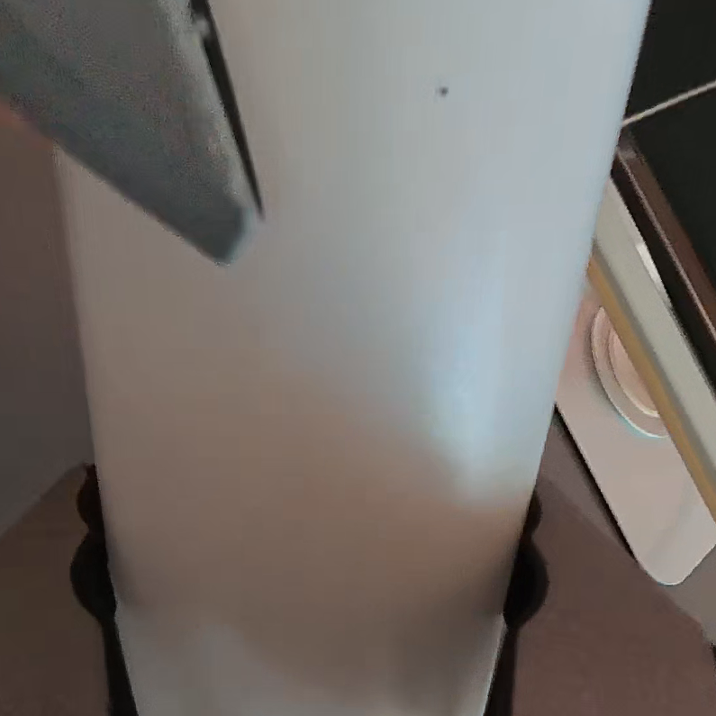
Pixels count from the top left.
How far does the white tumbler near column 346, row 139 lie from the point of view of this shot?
7.2 centimetres from the camera.
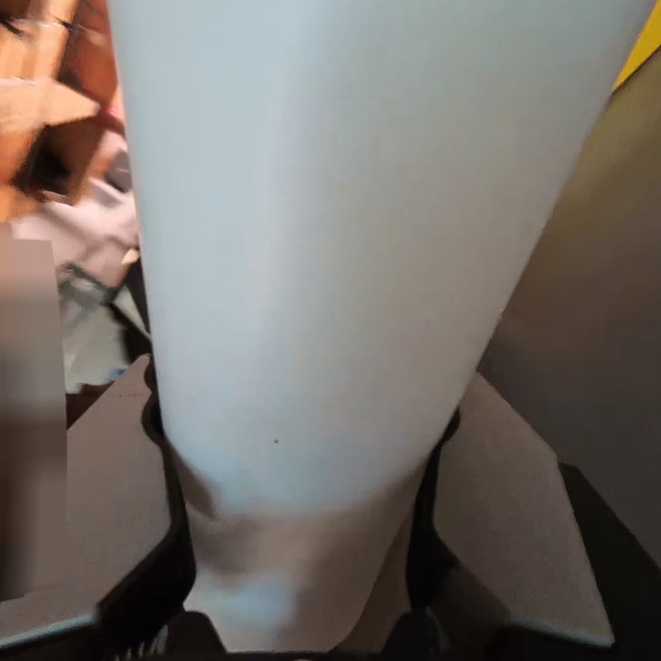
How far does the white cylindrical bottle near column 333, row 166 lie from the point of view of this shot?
5.3 centimetres from the camera.
